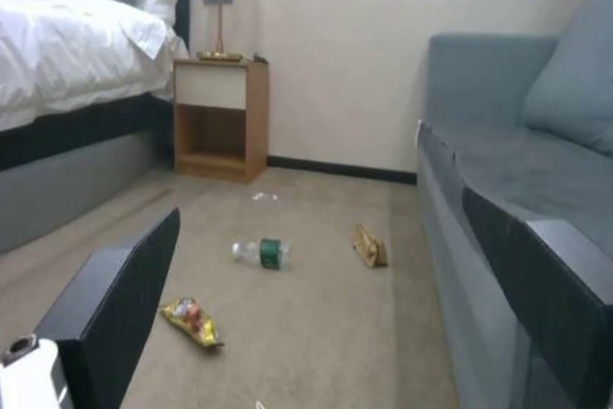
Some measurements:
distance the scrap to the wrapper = 56 cm
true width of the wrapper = 6 cm
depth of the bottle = 104 cm
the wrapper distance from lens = 81 cm
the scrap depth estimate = 111 cm
